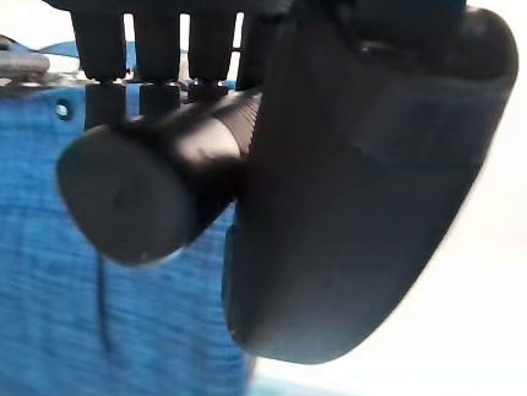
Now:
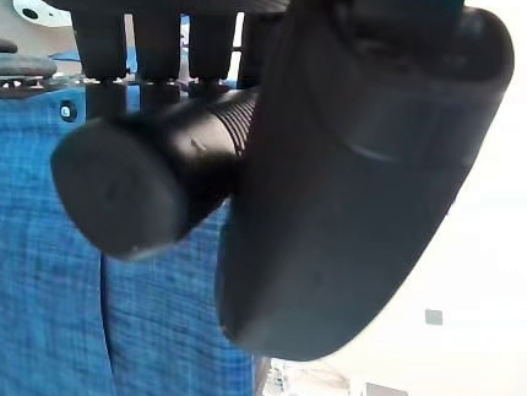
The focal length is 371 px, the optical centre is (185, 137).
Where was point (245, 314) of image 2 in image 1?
on the gripper
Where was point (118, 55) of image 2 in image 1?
on the gripper
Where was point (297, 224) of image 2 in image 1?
on the gripper
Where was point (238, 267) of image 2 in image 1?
on the gripper
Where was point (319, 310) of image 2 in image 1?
on the gripper
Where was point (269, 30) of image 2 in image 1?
on the gripper
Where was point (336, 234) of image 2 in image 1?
on the gripper
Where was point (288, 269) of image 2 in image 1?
on the gripper
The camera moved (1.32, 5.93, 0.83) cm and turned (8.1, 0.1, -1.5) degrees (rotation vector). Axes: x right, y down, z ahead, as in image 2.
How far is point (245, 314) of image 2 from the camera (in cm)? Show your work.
In image 1: it moves with the camera, so can't triangulate
Depth ≈ 7.8 cm
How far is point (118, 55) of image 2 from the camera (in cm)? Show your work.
In image 1: it moves with the camera, so can't triangulate
Depth ≈ 12.5 cm
